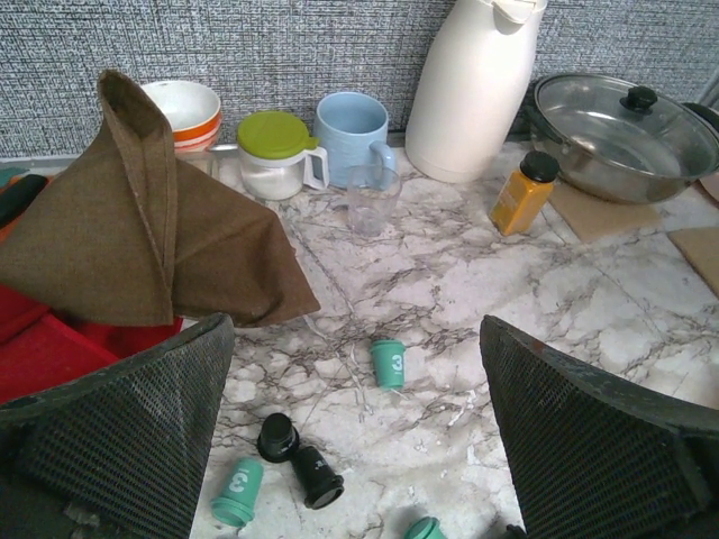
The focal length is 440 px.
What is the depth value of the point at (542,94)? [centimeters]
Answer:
67.0
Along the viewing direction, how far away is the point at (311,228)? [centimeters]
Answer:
54.2
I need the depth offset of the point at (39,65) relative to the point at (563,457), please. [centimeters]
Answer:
42.7
